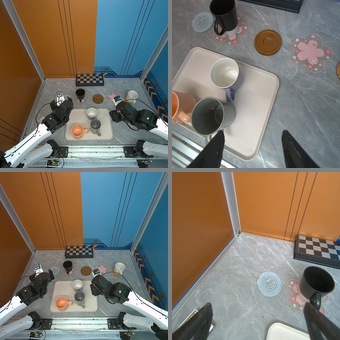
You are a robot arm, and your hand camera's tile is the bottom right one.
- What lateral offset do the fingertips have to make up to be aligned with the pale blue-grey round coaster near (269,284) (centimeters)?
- 5.0 cm to the right.
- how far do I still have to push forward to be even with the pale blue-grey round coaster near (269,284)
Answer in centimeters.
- 23.5 cm.
